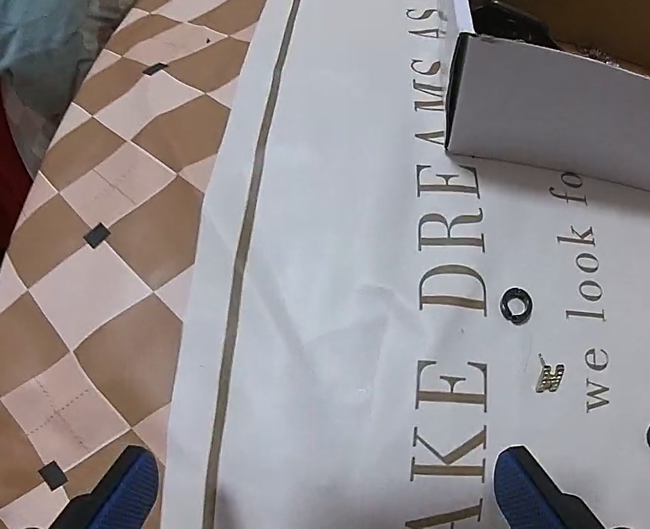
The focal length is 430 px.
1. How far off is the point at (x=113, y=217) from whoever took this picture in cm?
19.8 centimeters
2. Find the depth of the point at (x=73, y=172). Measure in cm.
21.8 centimeters
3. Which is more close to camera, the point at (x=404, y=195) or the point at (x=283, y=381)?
The point at (x=283, y=381)
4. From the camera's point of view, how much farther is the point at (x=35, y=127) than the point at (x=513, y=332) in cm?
16.5 centimeters
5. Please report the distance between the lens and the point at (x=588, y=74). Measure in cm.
12.5 centimeters
